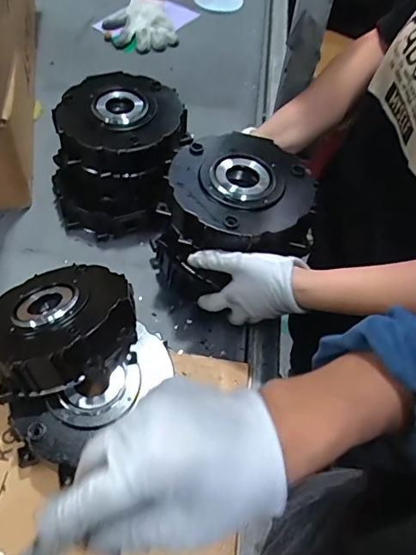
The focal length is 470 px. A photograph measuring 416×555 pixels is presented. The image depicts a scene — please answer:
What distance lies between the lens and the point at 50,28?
100.0 cm

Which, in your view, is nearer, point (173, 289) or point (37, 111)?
point (173, 289)

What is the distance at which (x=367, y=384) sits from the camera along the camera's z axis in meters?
0.287

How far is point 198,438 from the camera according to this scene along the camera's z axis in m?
0.230

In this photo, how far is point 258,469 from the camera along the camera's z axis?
0.236 metres

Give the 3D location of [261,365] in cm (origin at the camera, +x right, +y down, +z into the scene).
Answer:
(6.5, 10.8, 59.1)

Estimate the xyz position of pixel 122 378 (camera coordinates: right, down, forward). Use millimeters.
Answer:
(-92, 108, 510)

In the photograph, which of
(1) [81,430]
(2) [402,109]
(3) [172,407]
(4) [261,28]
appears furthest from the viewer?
(4) [261,28]

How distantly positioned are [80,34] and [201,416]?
98.6 cm

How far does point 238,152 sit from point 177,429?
40.9 cm

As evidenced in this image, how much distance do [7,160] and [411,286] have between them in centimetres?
51.2

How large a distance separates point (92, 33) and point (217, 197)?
68.5 centimetres

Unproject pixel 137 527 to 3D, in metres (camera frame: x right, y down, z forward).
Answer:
(-0.035, 0.121, 0.234)

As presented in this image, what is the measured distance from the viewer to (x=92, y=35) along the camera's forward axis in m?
0.987

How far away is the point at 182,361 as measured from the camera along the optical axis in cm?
57.6

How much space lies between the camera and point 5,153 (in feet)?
1.983

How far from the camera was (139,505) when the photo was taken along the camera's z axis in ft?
0.735

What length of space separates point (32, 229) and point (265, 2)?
80.1 cm

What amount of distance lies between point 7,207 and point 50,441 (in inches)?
15.21

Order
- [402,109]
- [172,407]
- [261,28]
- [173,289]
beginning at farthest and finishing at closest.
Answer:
[261,28] → [173,289] → [402,109] → [172,407]

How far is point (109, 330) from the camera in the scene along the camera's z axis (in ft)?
1.590

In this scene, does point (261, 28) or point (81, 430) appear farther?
point (261, 28)

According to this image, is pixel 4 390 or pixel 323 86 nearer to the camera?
pixel 4 390
